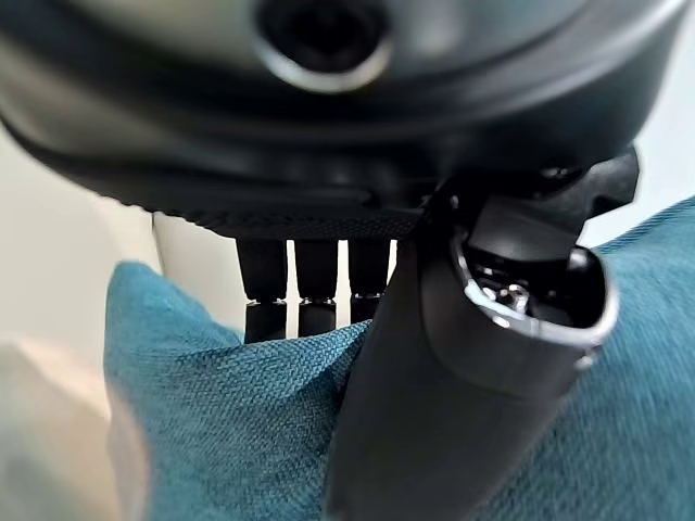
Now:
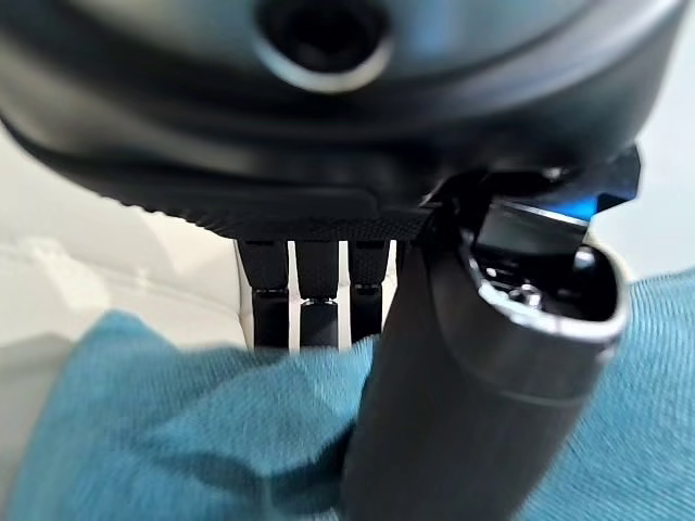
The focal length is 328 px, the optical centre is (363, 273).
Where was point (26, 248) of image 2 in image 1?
[46, 363]
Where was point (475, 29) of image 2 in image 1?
on the gripper
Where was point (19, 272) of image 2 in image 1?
[45, 385]
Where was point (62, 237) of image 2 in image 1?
[69, 343]
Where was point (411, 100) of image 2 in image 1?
on the gripper
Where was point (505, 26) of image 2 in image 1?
on the gripper
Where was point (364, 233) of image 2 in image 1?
on the gripper
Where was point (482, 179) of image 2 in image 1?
on the gripper
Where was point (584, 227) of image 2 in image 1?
on the gripper
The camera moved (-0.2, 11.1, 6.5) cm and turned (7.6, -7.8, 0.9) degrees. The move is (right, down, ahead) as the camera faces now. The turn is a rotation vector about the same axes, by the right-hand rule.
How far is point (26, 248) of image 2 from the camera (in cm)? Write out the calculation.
Match in image 1: (46, 363)
Lens distortion: small
Corrected for the turn = (46, 363) rotated by (-7.6, 7.8, -0.9) degrees = (113, 403)
Shift in y = 403 - 248 = 155 px
Pixels from centre = 403 - 273 = 130 px
Depth = (focal length * move down - pixels from centre * move ahead) / shift = (328 * 11.1 - 130 * 6.5) / 155 = (3640.8 - 845) / 155 = 2795.8 / 155 = 18.0 cm
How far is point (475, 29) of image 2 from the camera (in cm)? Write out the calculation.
Match in image 1: it moves with the camera, so can't triangulate
Depth ≈ 4.5 cm
